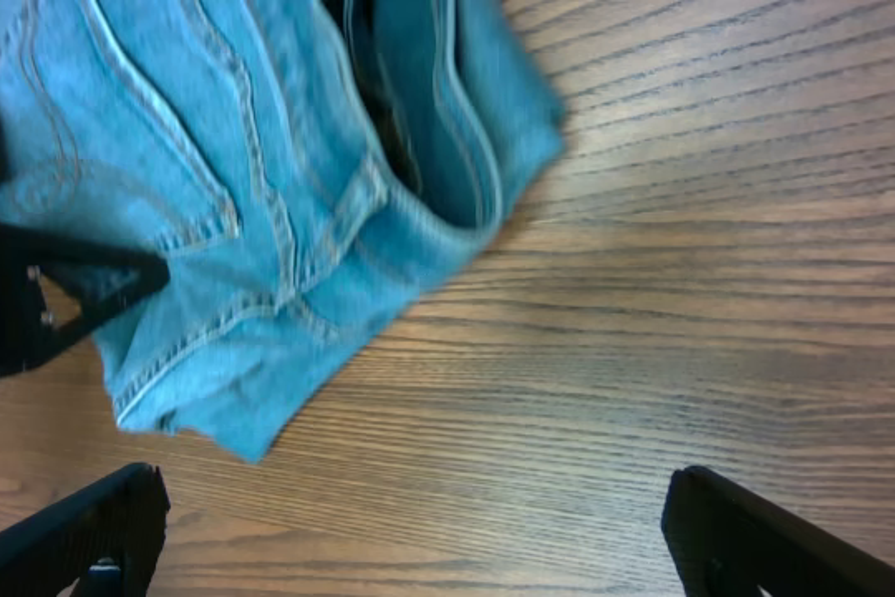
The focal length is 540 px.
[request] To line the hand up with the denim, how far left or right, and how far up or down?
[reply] left: 5.0 cm, up: 3.4 cm
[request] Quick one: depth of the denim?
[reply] ~23.9 cm
